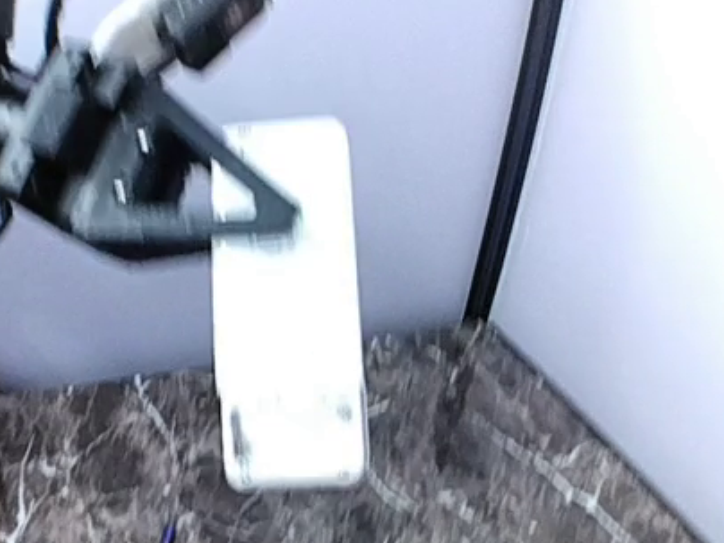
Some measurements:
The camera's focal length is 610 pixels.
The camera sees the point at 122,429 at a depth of 24.5 inches.
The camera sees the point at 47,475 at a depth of 21.4 inches.
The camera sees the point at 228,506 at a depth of 22.0 inches.
